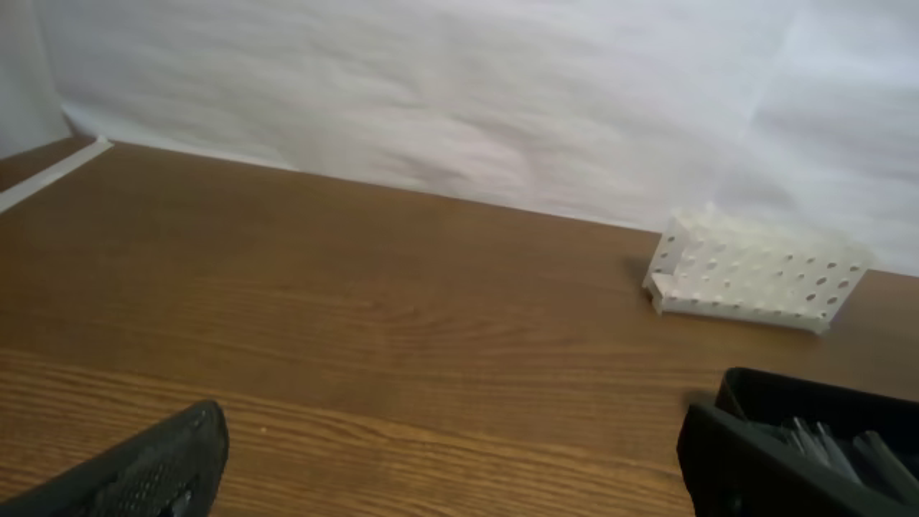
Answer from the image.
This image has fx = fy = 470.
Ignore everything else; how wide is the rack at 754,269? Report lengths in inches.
Roughly 3.9 in.
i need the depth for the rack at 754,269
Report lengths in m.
Roughly 0.440 m.
